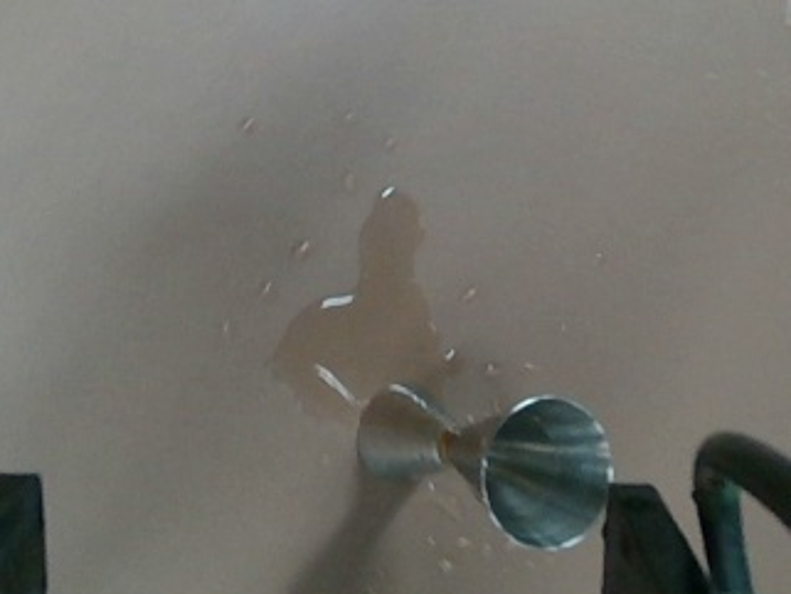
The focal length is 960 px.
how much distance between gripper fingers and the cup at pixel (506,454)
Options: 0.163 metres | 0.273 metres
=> 0.163 metres
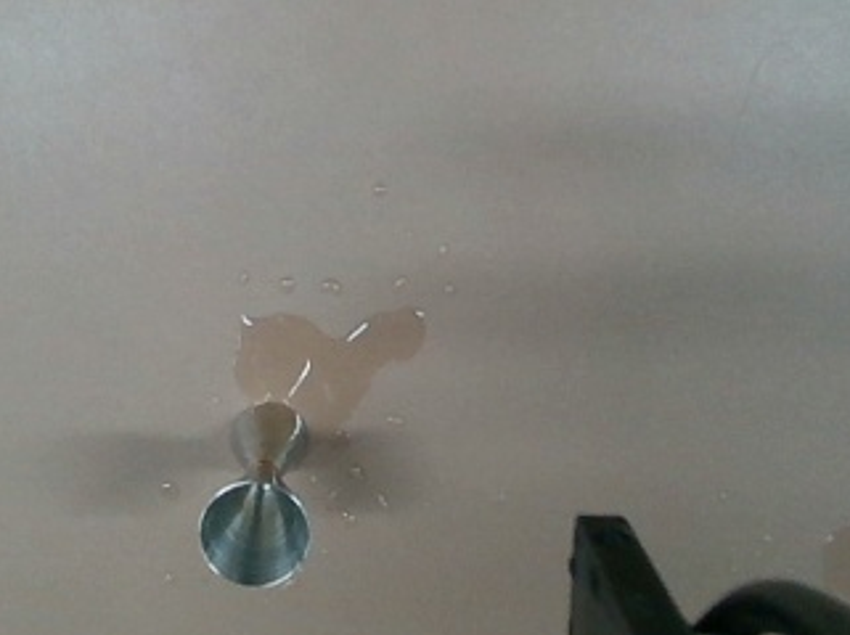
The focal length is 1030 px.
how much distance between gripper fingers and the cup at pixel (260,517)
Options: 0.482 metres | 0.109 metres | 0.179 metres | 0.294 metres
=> 0.294 metres
